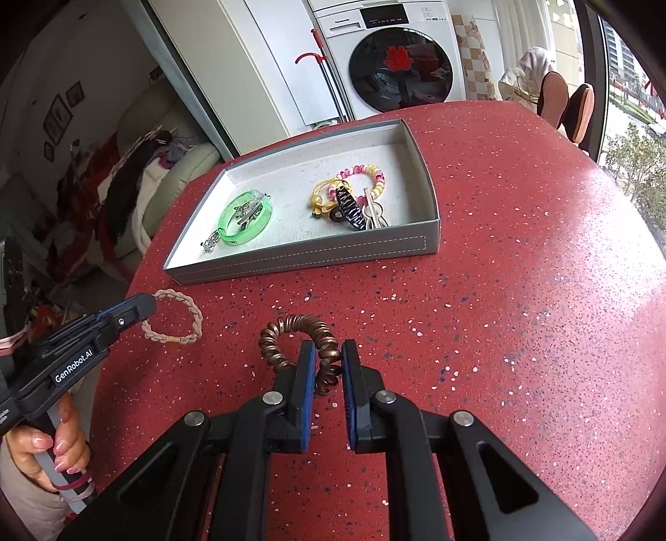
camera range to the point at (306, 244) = 19.7 centimeters.
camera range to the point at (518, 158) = 22.0 centimeters.
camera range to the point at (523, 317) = 13.8 centimeters.
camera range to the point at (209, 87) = 74.0 centimeters.
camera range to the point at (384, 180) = 25.0 centimeters.
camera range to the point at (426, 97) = 92.1 centimeters.
